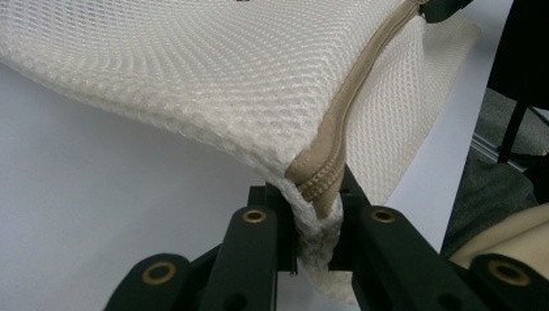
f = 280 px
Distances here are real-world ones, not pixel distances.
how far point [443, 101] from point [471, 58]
approx. 0.081 metres
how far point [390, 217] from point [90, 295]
approx. 0.100 metres
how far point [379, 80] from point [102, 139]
approx. 0.147 metres
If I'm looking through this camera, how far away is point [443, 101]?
approx. 0.196 metres
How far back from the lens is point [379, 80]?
approx. 0.163 metres
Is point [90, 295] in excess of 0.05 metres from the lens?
yes
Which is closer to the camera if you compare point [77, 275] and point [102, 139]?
point [77, 275]
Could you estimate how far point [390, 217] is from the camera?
approx. 0.069 metres
